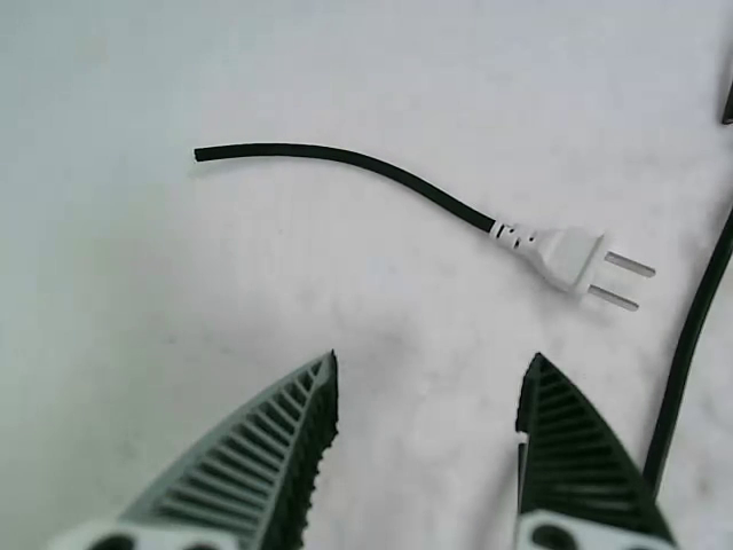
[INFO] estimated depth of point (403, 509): 169 millimetres
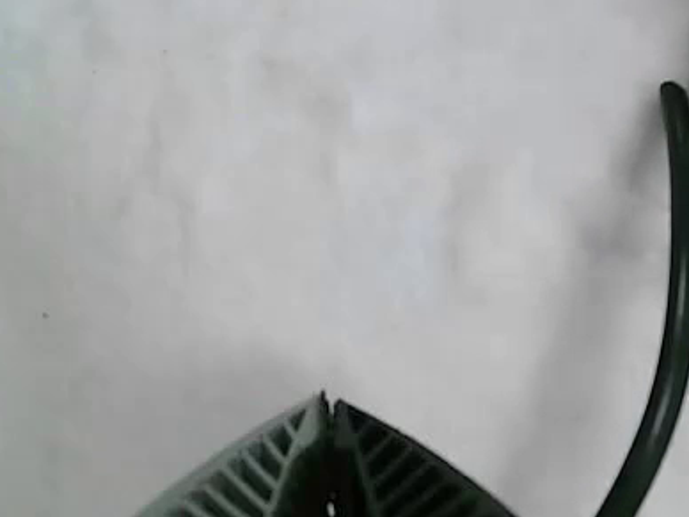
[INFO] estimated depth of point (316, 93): 160 millimetres
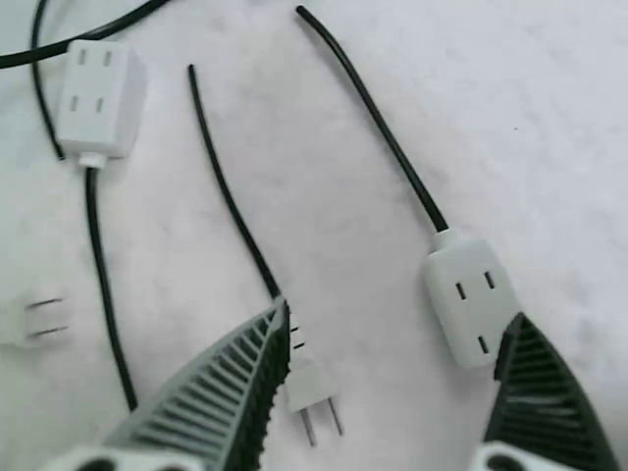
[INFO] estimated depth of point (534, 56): 211 millimetres
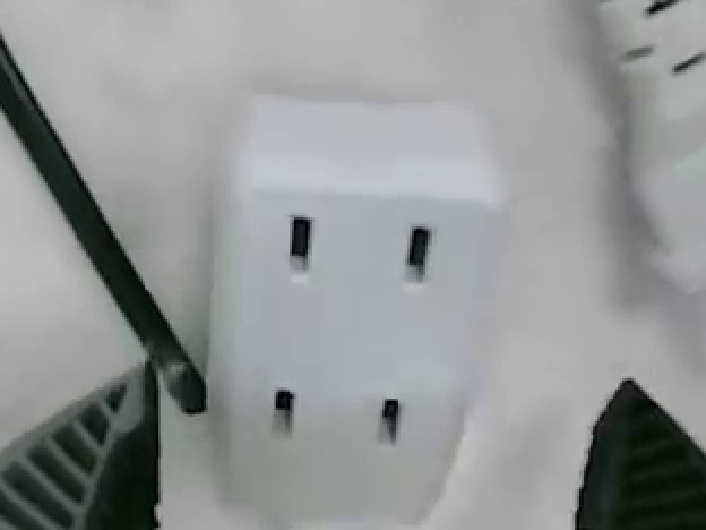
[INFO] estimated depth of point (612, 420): 118 millimetres
